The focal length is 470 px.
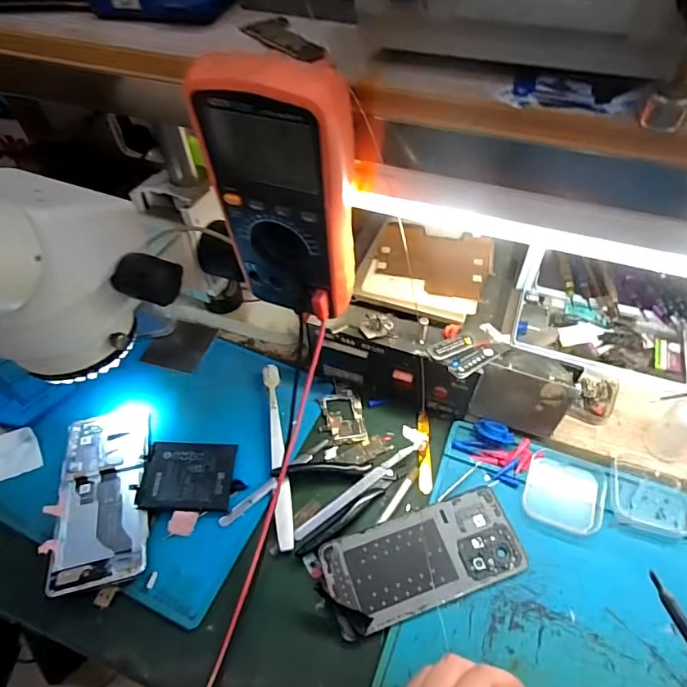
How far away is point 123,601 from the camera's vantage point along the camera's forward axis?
0.365 meters

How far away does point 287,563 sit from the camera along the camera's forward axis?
38.2 cm

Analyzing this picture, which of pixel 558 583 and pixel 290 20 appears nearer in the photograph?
pixel 290 20

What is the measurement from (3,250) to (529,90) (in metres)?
0.281

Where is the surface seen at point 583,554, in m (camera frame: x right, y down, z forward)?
(0.193, 0.170, 0.375)

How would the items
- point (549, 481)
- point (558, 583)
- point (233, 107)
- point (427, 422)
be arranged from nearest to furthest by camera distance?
1. point (233, 107)
2. point (558, 583)
3. point (549, 481)
4. point (427, 422)

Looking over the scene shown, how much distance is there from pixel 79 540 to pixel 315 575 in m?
0.199

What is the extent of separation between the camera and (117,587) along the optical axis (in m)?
0.367

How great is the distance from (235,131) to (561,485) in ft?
1.230

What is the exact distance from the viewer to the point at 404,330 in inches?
16.93

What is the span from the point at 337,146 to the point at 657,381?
0.417 m

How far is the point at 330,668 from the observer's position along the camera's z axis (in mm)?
332

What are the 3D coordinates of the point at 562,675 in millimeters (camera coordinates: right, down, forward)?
(154, 234, 327)

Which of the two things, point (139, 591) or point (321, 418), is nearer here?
point (139, 591)

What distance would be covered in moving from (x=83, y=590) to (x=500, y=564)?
1.077 ft

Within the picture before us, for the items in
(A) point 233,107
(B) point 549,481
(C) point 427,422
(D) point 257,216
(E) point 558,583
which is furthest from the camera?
(C) point 427,422

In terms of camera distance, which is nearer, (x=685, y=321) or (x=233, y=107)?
(x=233, y=107)

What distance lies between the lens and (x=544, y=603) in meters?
0.356

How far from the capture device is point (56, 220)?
0.881 feet

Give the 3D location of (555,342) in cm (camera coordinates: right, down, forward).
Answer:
(23.5, -0.1, 52.1)

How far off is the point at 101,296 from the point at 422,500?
0.303 m

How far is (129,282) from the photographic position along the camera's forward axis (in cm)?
30.8

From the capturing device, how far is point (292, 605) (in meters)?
0.364
